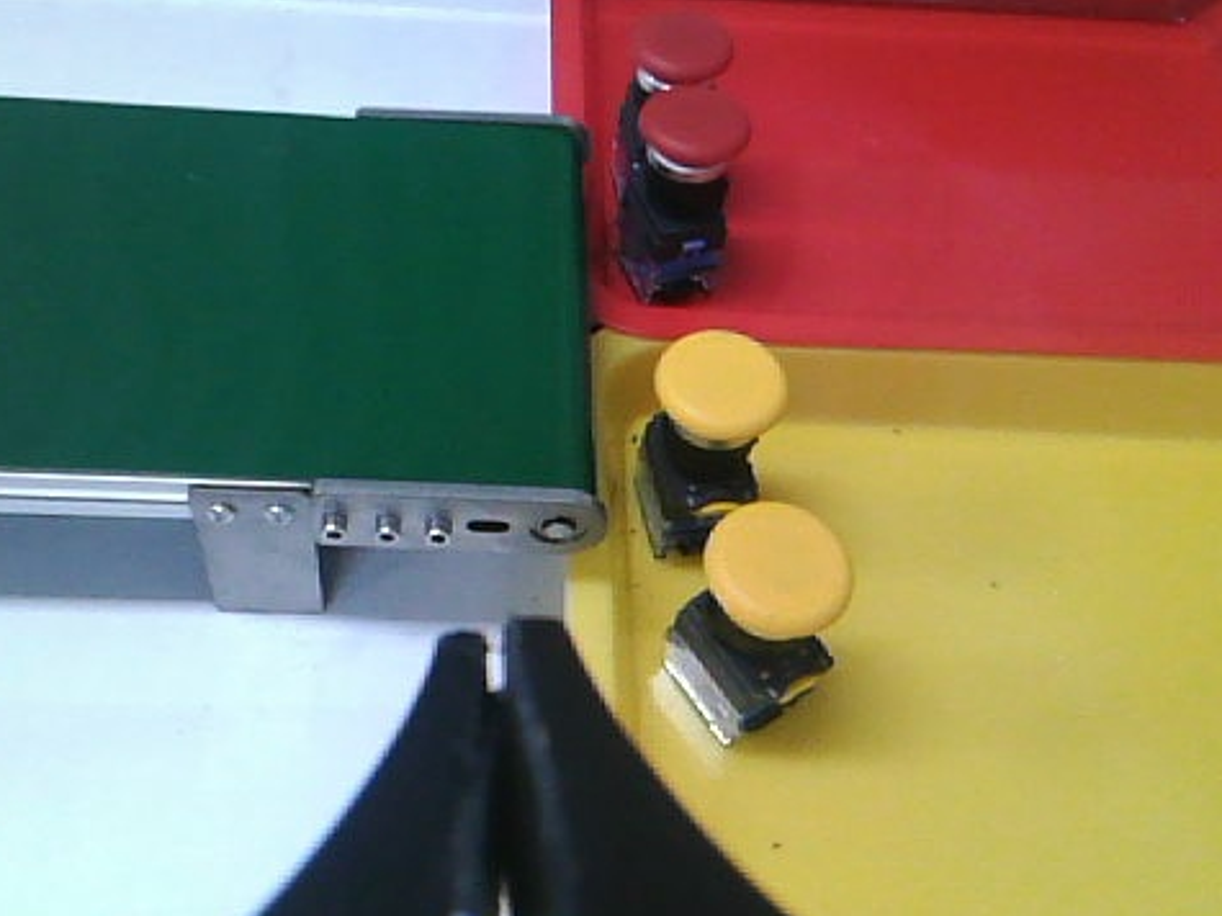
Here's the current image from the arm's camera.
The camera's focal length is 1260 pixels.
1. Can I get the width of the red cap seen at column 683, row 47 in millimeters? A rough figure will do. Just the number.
33
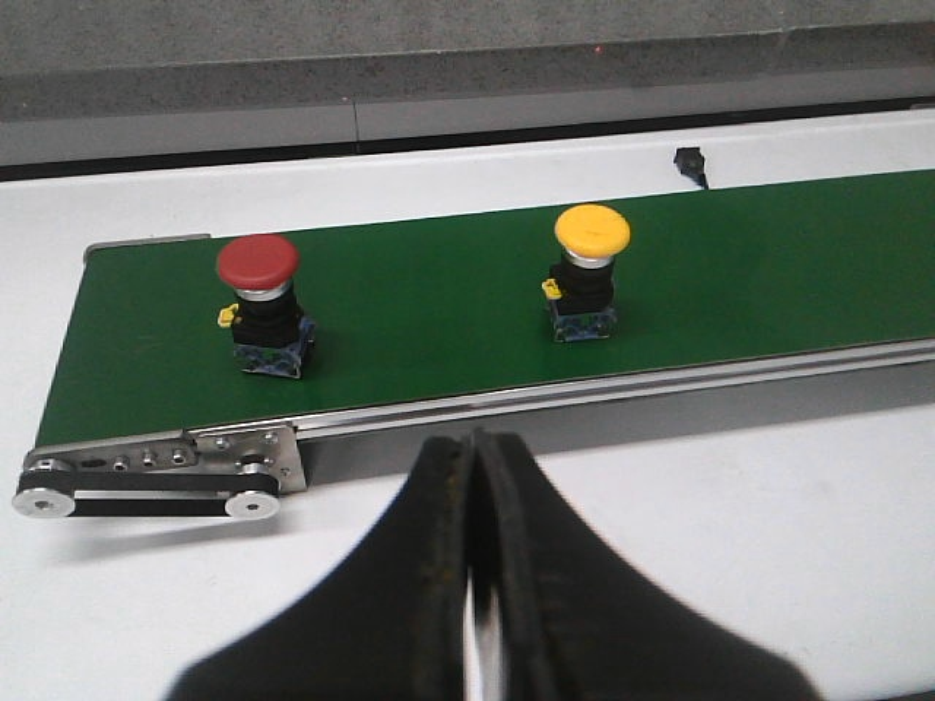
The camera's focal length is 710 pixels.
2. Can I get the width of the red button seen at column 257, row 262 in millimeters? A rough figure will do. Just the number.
38
